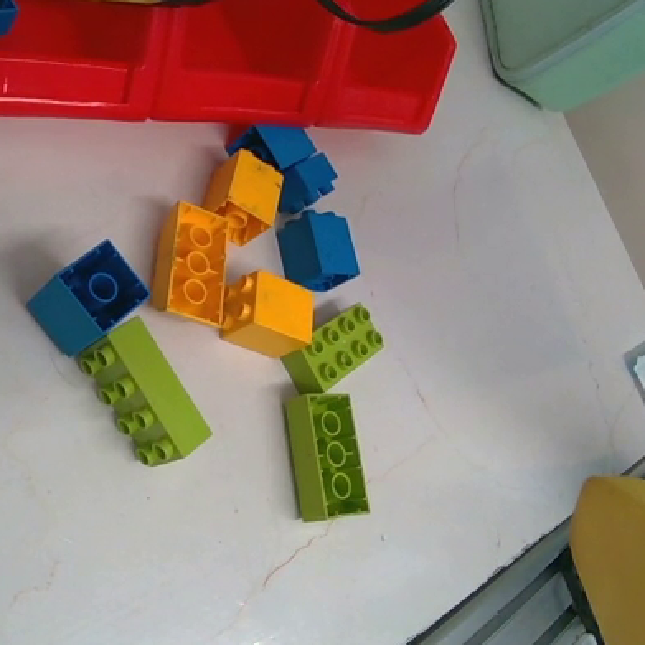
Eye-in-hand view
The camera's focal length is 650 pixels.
If the blue square brick at (319, 254) were moved to the other side of the lime long brick at (127, 367), which way would it travel in the picture, right or left?

Left

Scanning the photo from the right edge inward, does the blue lego at (94, 292) show up later than the blue square brick at (319, 254)?

Yes

